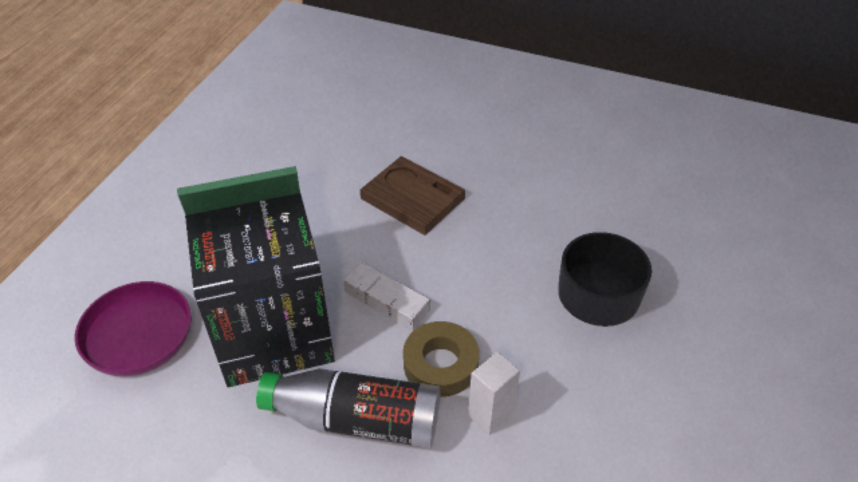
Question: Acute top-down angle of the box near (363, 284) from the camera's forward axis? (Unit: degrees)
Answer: 56°

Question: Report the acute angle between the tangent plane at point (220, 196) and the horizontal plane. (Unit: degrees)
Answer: 78°

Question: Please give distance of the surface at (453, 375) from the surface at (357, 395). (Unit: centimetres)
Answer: 9.0 cm

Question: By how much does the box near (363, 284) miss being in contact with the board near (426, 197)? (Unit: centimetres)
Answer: 7.6 cm

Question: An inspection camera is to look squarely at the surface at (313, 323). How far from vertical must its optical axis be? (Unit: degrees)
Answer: 90°

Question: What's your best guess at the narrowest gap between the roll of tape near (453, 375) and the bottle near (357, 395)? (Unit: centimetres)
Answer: 0.9 cm

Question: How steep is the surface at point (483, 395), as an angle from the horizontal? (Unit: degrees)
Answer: 90°

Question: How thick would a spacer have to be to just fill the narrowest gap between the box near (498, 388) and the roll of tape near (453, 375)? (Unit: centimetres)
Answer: 2.0 cm

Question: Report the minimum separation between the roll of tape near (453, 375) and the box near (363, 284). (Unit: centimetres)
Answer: 1.1 cm

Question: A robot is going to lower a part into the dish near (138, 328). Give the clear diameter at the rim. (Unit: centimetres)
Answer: 9.5 cm

